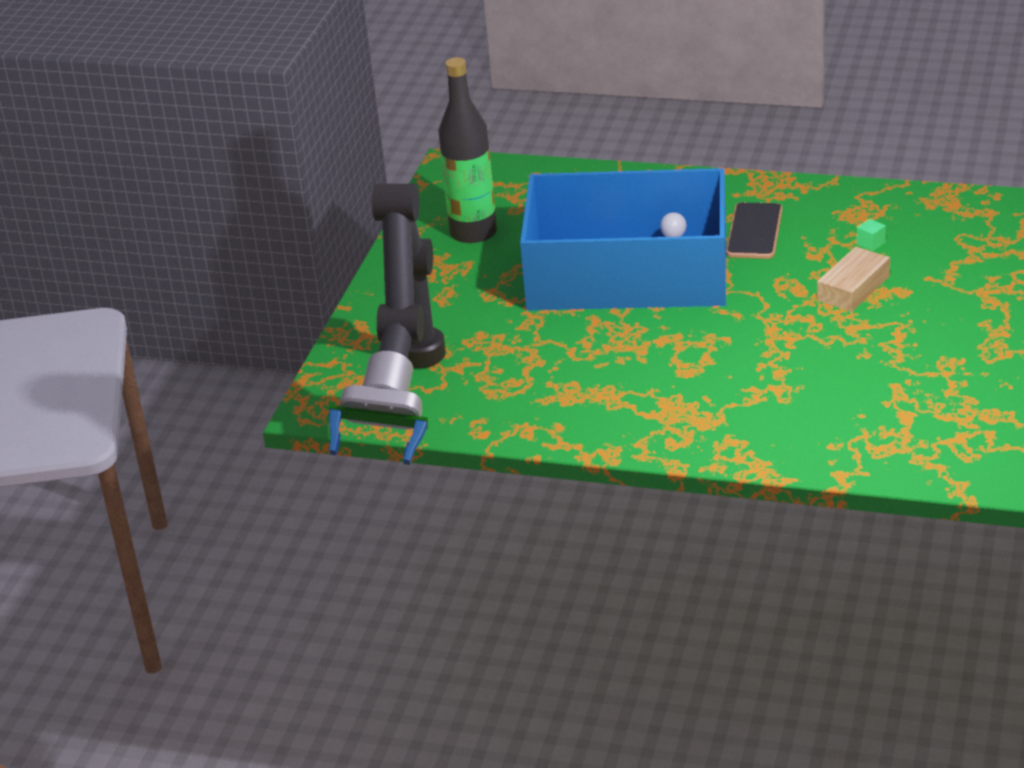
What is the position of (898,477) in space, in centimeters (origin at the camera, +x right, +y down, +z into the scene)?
(51.4, 12.4, 290.8)

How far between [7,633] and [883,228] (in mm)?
1628

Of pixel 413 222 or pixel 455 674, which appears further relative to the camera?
pixel 455 674

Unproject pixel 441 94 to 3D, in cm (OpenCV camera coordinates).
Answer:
(-16.8, -68.8, 520.3)

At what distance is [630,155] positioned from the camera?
16.069 feet

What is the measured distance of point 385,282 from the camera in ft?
9.849

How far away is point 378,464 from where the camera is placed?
159.42 inches

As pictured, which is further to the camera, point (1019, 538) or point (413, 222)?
point (1019, 538)

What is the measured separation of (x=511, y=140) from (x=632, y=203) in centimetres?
162.8

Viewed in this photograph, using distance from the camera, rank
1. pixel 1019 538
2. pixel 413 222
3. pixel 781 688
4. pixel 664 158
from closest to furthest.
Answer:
pixel 413 222 → pixel 781 688 → pixel 1019 538 → pixel 664 158

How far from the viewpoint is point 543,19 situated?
5055 millimetres

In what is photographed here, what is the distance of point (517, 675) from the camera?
356.2 cm

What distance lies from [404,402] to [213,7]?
1508 millimetres

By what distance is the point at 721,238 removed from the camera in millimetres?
3201

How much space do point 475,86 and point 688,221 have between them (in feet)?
6.231

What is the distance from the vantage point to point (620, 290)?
3.268 metres

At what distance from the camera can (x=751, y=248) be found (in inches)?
132.95

